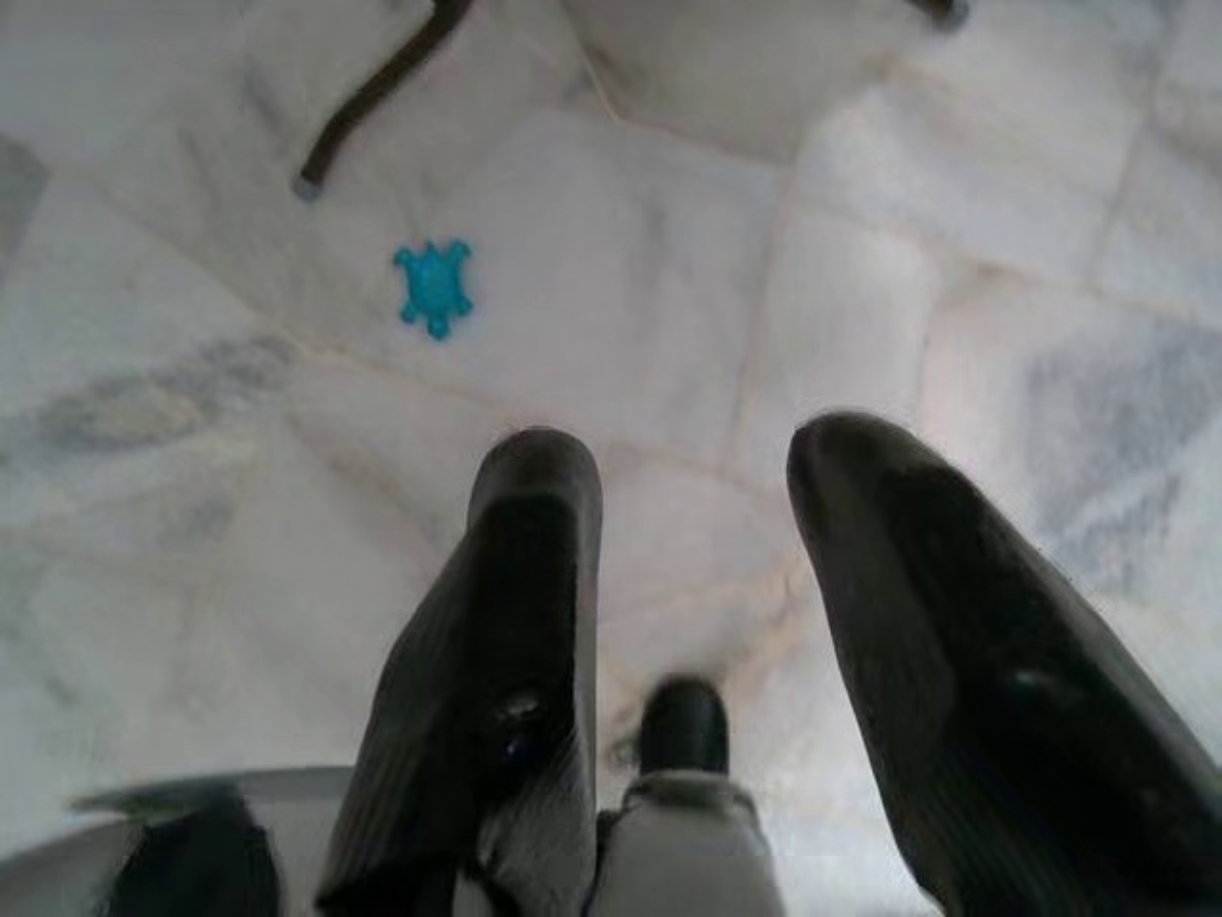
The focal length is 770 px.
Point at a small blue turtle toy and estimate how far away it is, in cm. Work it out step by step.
Pixel: (434, 272)
Edges: (432, 243), (435, 338)
Apparent size = sqrt((435 - 432)**2 + (338 - 243)**2) = 95 px
Physical size ~ 8.5 cm
Distance = focal length * physical size / apparent size = 770 * 8.5 / 95 = 68.9 cm
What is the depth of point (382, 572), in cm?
65.3
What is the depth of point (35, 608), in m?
0.679
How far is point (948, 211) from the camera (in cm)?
66.4
